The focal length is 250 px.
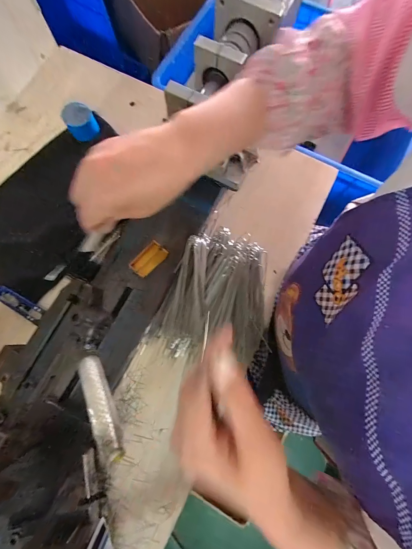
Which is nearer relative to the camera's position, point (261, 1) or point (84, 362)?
point (84, 362)

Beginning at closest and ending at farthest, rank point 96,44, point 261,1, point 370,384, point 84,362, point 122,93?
point 370,384 → point 84,362 → point 261,1 → point 122,93 → point 96,44

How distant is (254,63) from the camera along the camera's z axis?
0.23 meters

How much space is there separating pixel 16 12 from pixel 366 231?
0.65 m

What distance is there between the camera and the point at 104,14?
3.024 ft

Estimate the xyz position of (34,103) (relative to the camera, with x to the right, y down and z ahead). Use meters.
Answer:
(-0.328, -0.326, 0.482)

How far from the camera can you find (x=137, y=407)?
0.37 metres

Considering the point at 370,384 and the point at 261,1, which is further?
the point at 261,1

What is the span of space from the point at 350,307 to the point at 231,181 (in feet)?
0.78

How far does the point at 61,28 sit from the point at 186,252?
3.982 feet

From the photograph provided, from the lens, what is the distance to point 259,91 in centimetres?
21.2

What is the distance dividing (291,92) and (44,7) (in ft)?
4.12

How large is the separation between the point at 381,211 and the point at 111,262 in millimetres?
336

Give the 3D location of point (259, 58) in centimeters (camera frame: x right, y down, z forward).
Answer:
(4.7, -18.8, 22.0)

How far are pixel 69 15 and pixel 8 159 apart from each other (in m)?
0.90

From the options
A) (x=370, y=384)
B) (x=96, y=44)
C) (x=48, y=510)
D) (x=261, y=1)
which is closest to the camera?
(x=370, y=384)

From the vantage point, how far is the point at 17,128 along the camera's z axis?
0.47m

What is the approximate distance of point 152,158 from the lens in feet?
0.68

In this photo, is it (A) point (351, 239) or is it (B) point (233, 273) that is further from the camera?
(B) point (233, 273)

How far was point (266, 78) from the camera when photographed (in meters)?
0.21

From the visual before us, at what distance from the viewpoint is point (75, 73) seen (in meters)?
0.49

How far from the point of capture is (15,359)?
0.23 m

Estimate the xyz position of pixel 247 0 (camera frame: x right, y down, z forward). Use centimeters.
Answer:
(4.7, -31.2, 28.7)
